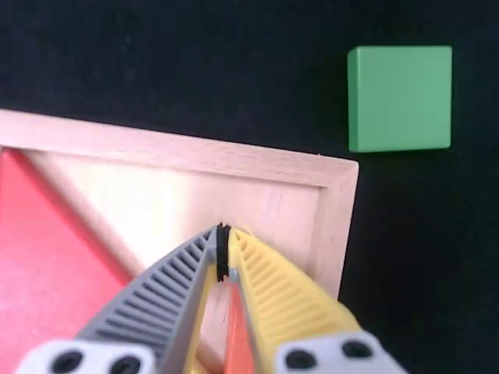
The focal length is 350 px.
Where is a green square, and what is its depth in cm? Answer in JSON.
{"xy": [399, 97], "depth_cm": 12.4}
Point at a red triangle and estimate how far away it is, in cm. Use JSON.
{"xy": [47, 258], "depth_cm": 12.4}
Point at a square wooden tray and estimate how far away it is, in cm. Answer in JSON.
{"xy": [337, 226], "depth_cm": 13.5}
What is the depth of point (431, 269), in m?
0.14
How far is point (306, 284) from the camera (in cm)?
9.9
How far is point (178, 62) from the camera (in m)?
0.12
